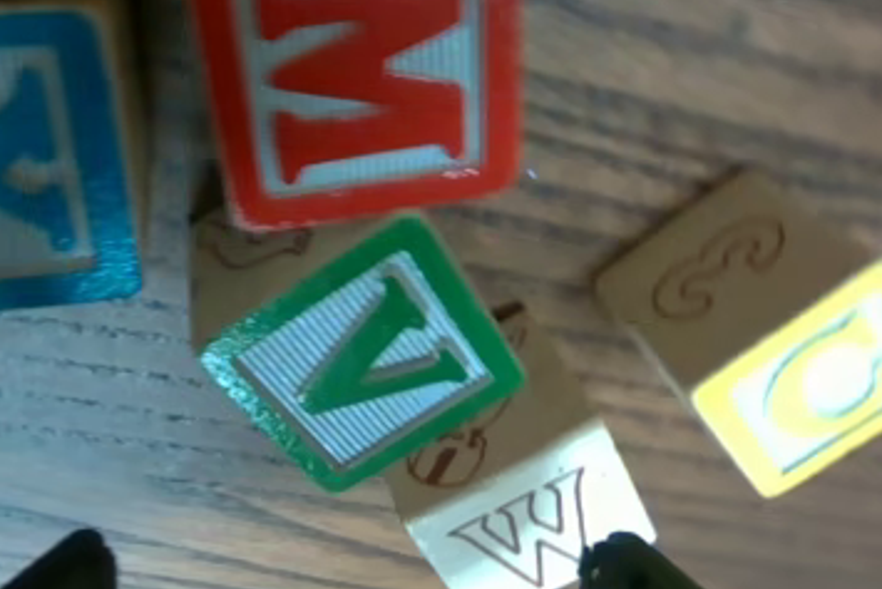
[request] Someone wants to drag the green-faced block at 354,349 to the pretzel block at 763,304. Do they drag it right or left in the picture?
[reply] right
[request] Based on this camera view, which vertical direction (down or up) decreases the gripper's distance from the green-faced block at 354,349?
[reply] up
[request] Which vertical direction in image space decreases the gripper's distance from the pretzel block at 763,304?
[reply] up
